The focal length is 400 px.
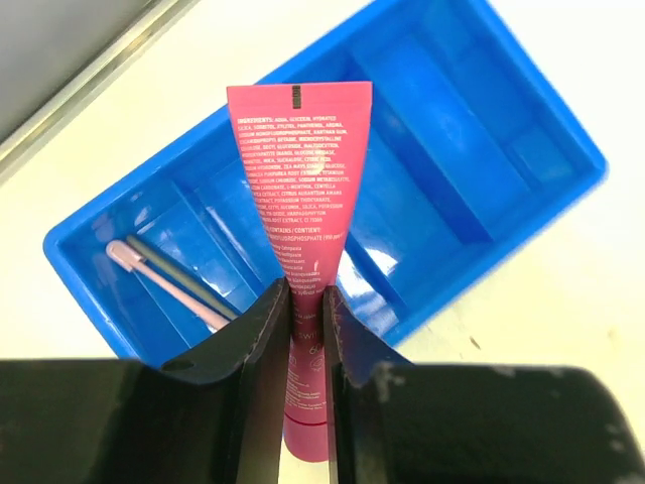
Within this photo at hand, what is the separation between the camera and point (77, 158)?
34.4cm

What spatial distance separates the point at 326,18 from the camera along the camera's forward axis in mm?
360

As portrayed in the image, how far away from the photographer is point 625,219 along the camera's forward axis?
365 millimetres

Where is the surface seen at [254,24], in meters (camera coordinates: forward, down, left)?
(0.356, -0.201, 0.060)

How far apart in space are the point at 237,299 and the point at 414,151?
192 millimetres

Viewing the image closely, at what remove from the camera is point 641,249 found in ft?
1.194

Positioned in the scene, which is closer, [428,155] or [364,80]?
[428,155]

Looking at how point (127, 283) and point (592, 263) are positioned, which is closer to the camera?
point (127, 283)

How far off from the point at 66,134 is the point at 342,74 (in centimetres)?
24.7

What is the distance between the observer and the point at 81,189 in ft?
1.125

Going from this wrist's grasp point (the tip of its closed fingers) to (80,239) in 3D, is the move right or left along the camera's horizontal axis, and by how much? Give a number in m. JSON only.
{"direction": "left", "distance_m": 0.161}

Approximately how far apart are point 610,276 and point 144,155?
436 mm

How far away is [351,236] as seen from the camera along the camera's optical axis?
339 mm

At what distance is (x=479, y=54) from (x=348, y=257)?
0.625 feet

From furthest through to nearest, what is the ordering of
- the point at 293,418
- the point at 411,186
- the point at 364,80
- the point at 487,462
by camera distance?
the point at 411,186 → the point at 364,80 → the point at 293,418 → the point at 487,462

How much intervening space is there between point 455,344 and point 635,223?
20.5 centimetres

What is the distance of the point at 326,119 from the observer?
0.123 meters

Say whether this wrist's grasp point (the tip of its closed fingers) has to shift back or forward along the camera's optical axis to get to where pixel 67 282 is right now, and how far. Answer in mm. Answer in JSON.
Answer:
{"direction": "forward", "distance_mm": 107}

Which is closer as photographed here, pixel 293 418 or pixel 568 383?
pixel 568 383

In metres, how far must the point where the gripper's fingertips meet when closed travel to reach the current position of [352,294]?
0.198

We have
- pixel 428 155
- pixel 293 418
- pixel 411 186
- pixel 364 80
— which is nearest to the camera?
pixel 293 418

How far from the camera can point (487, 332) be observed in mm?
354

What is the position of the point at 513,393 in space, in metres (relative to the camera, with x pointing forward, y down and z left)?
(0.032, 0.012, -0.016)

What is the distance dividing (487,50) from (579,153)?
10.1 cm

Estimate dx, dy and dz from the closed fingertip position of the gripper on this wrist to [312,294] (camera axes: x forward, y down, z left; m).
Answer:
(-0.015, -0.001, -0.002)

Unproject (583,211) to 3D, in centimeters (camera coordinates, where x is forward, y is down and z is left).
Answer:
(36.3, -3.3, -24.3)

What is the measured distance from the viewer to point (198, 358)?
78 mm
